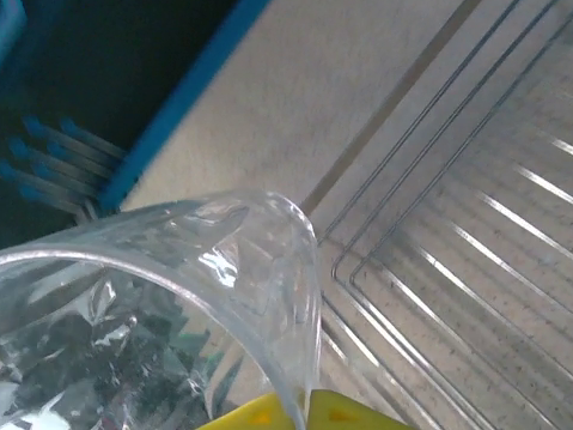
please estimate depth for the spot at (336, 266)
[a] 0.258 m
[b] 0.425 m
[b] 0.425 m
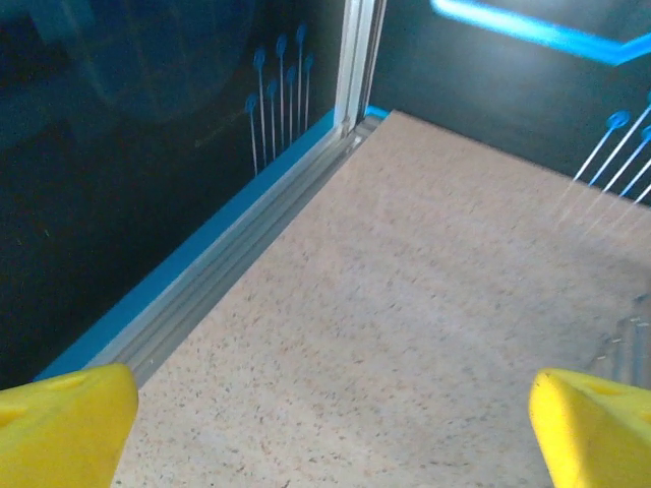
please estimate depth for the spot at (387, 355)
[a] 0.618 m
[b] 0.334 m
[b] 0.334 m
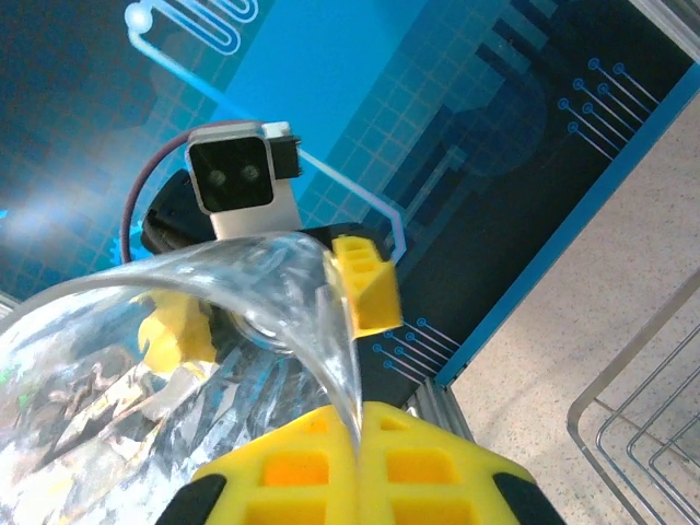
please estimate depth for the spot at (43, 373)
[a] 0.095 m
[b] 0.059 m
[a] 0.095 m
